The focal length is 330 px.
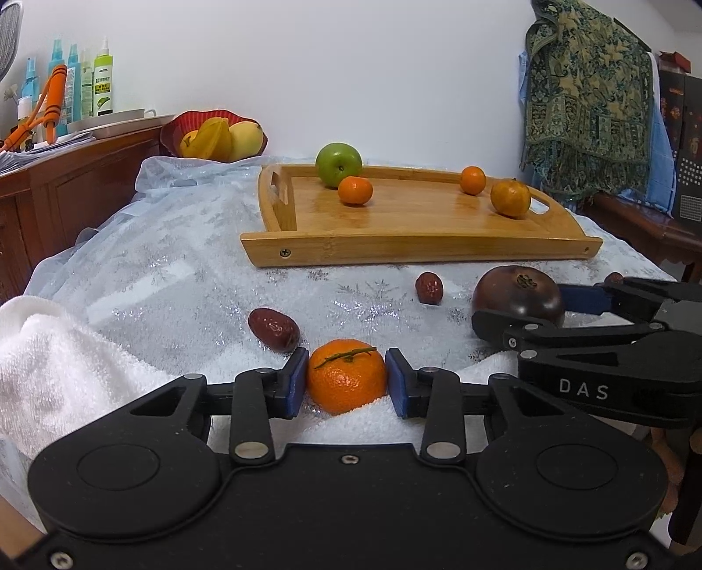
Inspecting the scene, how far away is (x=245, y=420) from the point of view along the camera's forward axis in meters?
0.07

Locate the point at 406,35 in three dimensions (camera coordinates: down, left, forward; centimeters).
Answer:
(-58.9, -14.0, 63.3)

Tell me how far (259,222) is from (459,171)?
0.69 meters

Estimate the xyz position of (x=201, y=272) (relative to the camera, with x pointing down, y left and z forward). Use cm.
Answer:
(-0.3, 11.4, 23.5)

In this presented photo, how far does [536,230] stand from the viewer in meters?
0.35

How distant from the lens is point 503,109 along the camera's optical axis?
75.3 centimetres

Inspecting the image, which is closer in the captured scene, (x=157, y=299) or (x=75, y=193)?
(x=157, y=299)

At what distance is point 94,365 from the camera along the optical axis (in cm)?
10.7

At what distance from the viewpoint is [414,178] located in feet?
1.58

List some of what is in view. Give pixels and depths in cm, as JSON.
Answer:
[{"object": "tangerine", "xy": [346, 376], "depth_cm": 12.9}]

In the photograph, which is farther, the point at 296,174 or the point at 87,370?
the point at 296,174

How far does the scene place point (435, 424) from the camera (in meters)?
0.07

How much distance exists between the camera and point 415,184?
1.506 ft

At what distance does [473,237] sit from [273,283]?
16.5cm

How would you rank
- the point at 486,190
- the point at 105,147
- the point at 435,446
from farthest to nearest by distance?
the point at 486,190
the point at 105,147
the point at 435,446

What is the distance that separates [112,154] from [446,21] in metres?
0.80

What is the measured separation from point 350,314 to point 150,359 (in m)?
0.13

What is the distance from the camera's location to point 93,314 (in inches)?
7.25
